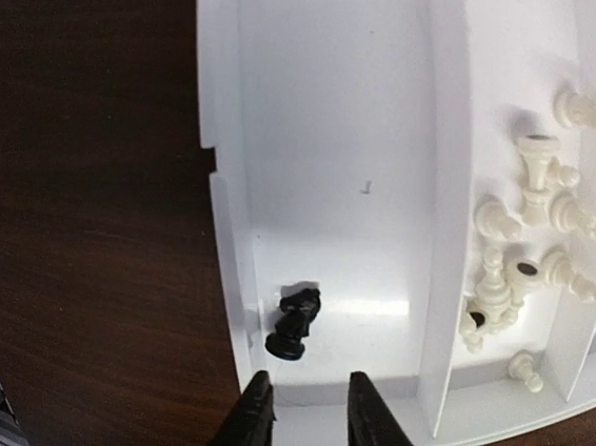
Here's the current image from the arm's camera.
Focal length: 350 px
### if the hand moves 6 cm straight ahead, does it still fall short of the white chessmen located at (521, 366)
no

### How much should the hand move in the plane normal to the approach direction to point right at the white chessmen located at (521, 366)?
11.3 cm right, 5.5 cm down

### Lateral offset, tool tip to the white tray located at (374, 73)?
2.4 cm right

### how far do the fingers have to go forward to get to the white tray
7.4 cm

